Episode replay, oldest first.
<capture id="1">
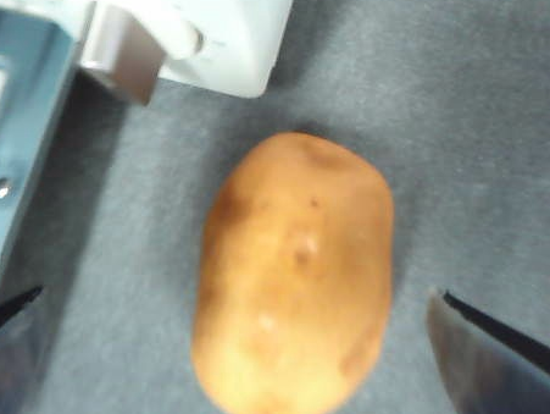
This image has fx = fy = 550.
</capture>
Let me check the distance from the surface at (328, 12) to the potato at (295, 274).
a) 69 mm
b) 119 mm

b) 119 mm

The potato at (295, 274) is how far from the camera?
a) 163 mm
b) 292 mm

a) 163 mm

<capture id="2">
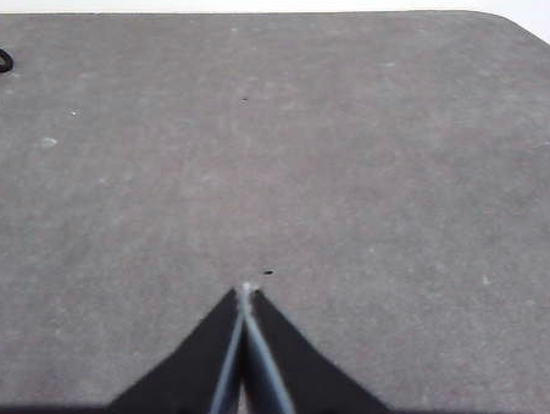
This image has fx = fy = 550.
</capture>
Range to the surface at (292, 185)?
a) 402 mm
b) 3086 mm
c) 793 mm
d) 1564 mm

a) 402 mm

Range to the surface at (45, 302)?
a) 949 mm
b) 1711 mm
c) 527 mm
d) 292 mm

d) 292 mm

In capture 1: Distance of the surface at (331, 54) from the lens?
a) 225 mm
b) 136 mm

a) 225 mm

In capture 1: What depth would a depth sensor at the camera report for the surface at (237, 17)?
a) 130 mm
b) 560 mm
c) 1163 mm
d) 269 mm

a) 130 mm

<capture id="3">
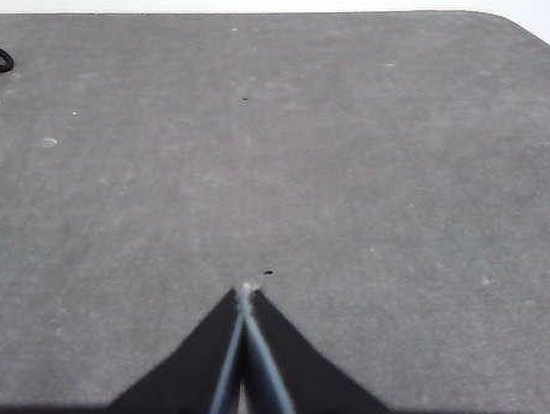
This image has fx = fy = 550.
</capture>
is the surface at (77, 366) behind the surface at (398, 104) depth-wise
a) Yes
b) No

b) No

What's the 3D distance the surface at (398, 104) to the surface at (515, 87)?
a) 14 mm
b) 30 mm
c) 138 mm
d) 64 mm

c) 138 mm

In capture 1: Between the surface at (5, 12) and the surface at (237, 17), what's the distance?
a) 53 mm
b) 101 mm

b) 101 mm

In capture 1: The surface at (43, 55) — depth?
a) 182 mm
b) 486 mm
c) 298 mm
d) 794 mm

a) 182 mm

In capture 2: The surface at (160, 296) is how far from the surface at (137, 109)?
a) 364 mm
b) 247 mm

b) 247 mm

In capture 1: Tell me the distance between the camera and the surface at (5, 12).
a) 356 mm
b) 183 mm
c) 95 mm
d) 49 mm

b) 183 mm

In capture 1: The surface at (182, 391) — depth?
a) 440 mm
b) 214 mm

b) 214 mm

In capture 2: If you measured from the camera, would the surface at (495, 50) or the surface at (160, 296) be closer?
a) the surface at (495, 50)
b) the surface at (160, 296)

b) the surface at (160, 296)

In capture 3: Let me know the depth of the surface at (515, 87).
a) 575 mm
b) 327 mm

a) 575 mm

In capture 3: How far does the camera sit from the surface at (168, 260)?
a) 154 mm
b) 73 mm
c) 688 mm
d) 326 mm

d) 326 mm

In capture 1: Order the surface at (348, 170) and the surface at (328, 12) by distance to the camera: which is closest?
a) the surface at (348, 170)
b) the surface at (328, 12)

a) the surface at (348, 170)

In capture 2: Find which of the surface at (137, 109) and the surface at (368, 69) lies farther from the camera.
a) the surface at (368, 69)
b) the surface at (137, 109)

a) the surface at (368, 69)

